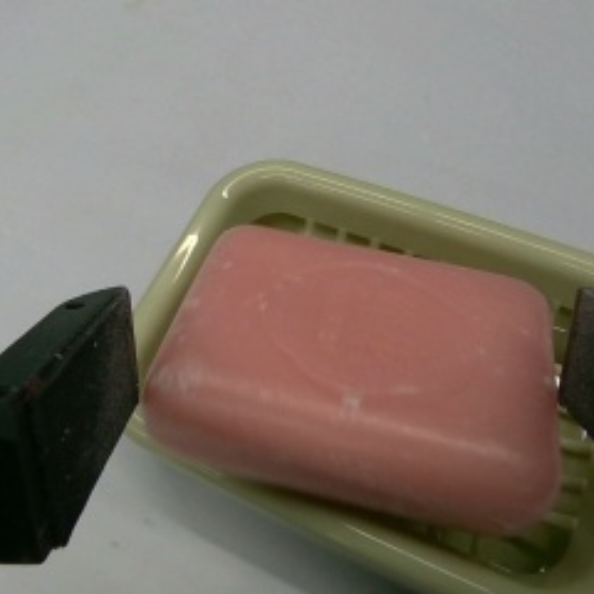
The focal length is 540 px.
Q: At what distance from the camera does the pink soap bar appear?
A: 10.8 cm
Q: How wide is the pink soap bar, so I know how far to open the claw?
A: 7.2 cm
